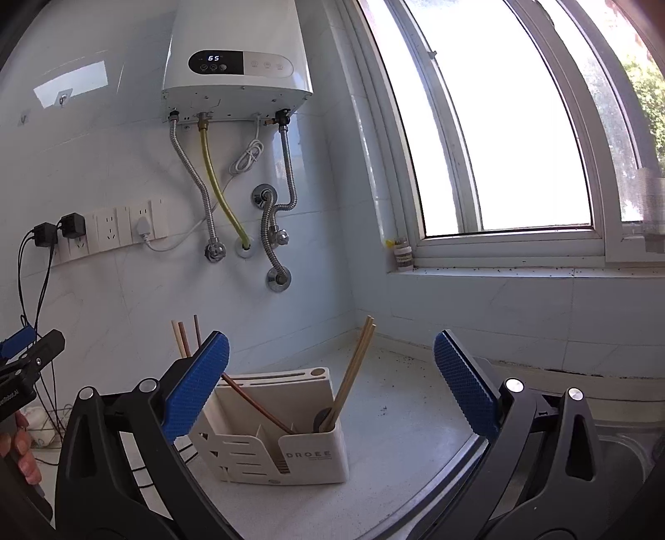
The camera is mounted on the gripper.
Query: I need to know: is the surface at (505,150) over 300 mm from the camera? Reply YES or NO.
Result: YES
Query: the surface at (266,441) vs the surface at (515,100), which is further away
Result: The surface at (515,100) is the farther one.
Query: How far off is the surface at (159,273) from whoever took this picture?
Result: About 468 mm.
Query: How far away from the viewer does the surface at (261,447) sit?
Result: It's about 247 mm away.
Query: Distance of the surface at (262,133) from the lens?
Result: The surface at (262,133) sits about 595 mm away.
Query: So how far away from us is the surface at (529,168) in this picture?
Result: Roughly 395 mm.
